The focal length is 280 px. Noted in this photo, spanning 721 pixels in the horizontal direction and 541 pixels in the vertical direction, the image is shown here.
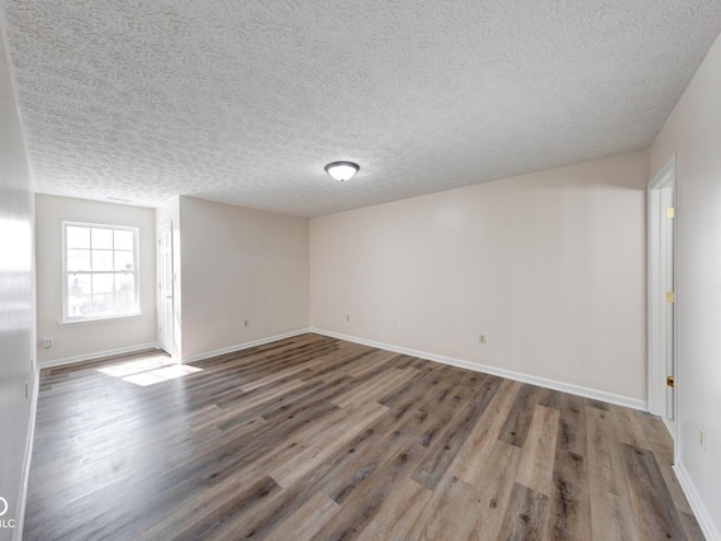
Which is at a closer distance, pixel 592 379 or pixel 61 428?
pixel 61 428

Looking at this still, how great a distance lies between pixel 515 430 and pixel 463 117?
257 cm

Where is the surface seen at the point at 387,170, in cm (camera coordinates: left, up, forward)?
(-28, 112, 315)

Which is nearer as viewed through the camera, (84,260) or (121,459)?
(121,459)

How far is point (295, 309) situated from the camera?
566 centimetres

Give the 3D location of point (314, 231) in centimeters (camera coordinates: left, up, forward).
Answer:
(99, 82, 585)

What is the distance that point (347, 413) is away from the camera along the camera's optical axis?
105 inches

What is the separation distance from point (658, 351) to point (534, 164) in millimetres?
2108

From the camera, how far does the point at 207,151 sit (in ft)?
8.18

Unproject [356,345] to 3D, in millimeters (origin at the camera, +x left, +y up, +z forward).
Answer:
(97, -1322, 4975)

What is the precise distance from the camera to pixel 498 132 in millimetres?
2347

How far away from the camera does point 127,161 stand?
265 centimetres

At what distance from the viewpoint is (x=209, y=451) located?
2.09 metres

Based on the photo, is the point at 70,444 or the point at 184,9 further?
the point at 70,444

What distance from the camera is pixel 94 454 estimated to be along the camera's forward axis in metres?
2.03

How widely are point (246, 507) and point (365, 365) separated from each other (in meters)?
2.44

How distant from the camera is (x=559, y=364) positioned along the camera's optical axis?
324cm

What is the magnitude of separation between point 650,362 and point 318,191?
399cm

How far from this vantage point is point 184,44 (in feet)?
4.32

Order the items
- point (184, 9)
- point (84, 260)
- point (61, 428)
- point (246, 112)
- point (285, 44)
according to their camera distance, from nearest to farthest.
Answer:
point (184, 9), point (285, 44), point (246, 112), point (61, 428), point (84, 260)

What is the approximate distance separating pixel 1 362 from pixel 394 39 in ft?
7.58

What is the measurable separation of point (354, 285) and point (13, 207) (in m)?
4.21

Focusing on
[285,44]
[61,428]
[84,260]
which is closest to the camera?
[285,44]
